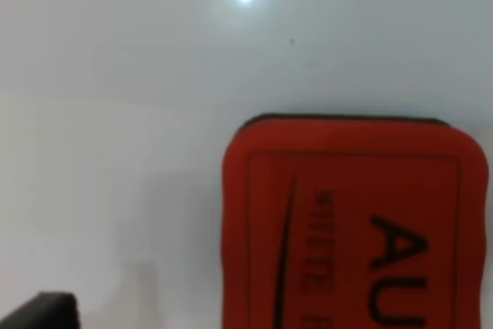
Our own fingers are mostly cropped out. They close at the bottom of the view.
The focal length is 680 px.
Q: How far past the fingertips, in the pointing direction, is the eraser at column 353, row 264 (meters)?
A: 0.035 m.
